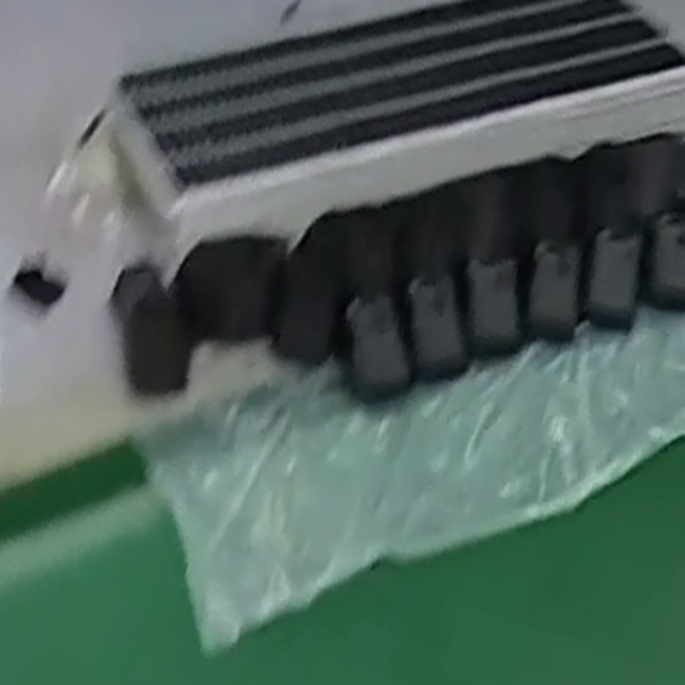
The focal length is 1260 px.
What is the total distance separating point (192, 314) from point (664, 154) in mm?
381

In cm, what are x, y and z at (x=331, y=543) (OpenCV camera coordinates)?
(-0.6, 11.8, 74.3)

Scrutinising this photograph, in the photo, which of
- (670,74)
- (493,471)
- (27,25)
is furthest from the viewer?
(27,25)

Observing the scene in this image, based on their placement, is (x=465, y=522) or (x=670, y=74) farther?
(x=670, y=74)

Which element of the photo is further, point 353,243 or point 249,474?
point 353,243

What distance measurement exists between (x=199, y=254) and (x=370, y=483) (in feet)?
0.682

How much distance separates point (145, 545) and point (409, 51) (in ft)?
1.611

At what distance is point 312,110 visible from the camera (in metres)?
0.950

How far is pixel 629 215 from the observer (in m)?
0.958

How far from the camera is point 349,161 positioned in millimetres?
932

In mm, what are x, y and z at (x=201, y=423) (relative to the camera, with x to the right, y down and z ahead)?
(-90, 52, 801)

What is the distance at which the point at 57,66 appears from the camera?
65.16 inches

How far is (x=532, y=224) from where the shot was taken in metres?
0.930

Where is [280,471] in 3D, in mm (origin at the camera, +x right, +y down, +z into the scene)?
(-39, 81, 792)

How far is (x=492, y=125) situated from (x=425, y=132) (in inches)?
1.97

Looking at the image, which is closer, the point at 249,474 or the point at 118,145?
the point at 249,474

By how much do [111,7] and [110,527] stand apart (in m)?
1.040

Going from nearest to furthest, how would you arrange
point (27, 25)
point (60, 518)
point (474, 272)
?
1. point (60, 518)
2. point (474, 272)
3. point (27, 25)

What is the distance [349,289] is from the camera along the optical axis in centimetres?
87.7

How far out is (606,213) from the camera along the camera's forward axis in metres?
0.952

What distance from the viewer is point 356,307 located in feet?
2.866

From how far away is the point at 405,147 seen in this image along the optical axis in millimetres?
941

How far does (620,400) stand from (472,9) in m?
0.387
